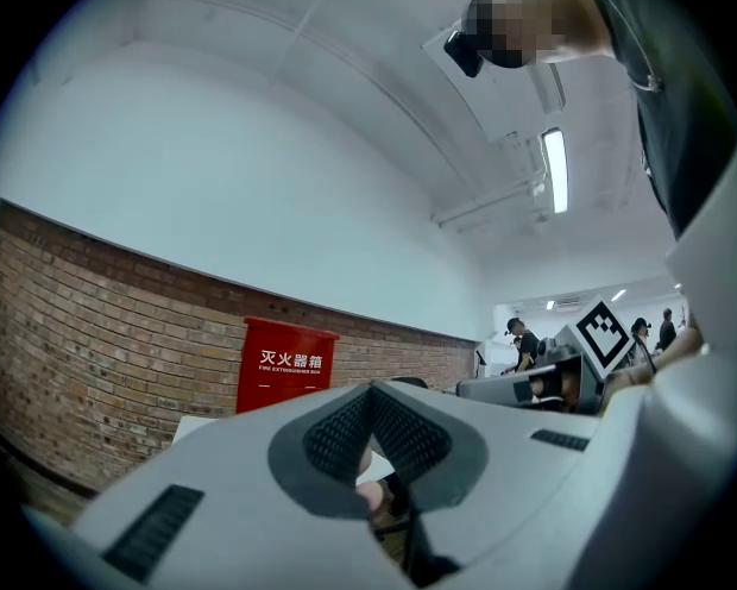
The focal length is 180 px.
Q: Depth comparison between pixel (366,209) and pixel (457,322): which is farther?
A: pixel (457,322)
Q: In terms of distance from the camera, does pixel (385,440) exceed pixel (375,144)?
A: No.
Q: Depth reading at pixel (353,132) in m? Roughly is fine. Number only.
A: 1.4
Q: How far would I have to move to get from pixel (457,322) to pixel (353,132) in a straight line in m? Roughly is fine. Number only.
A: 2.4
Q: Pixel (466,265) is how far from the camera in m? Roughly is fine. Number only.
A: 2.7
Q: How far is it from pixel (385,440) over to pixel (375,144) in m? Roughly is fine. Number only.
A: 2.2
Q: How far is pixel (287,349) from where the picture was taken in m? Roughly is fine. Number only.
A: 0.6
Q: how far apart pixel (466,265) and pixel (287,349)
(Unit: m) Roughly is fine. Number only.
A: 2.9
